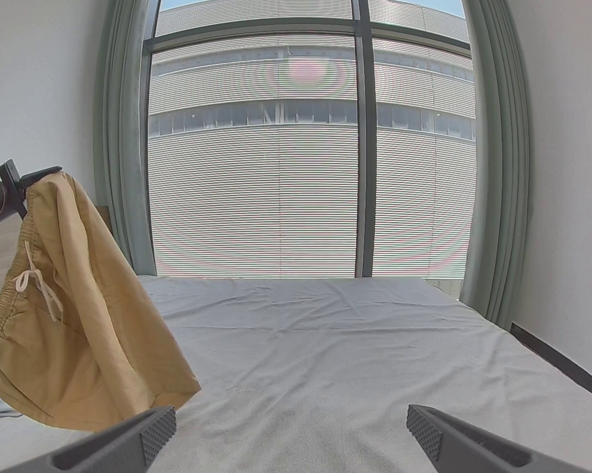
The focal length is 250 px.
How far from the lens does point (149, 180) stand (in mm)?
1539

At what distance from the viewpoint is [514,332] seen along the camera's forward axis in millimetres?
1249

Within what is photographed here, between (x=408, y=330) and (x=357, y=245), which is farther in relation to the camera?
(x=357, y=245)

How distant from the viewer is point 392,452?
0.980ft

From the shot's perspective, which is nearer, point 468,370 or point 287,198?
point 468,370

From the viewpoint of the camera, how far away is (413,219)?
1.47m

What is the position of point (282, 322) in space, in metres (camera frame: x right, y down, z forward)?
(-0.045, 0.297, 0.838)

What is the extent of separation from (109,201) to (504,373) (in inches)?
80.71

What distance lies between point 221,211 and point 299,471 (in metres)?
1.45

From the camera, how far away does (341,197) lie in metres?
1.57

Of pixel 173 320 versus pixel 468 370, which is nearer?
pixel 468 370

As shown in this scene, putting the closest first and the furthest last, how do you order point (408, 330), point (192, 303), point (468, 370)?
1. point (468, 370)
2. point (408, 330)
3. point (192, 303)

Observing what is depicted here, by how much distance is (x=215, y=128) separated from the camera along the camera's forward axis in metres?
1.52

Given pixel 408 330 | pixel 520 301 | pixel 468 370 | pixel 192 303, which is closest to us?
pixel 468 370

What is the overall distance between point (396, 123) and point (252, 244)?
1150 millimetres

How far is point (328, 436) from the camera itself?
34.7 cm

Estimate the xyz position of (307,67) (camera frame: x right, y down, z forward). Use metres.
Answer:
(0.078, -1.097, 1.502)

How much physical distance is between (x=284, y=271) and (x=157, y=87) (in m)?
1.54

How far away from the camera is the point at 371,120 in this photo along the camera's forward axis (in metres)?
1.41

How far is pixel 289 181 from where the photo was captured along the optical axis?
155.0cm

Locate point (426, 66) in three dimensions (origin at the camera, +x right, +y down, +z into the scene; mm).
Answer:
(837, -1136, 1410)

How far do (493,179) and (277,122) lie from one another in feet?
4.45

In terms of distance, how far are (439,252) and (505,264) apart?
1.479 ft
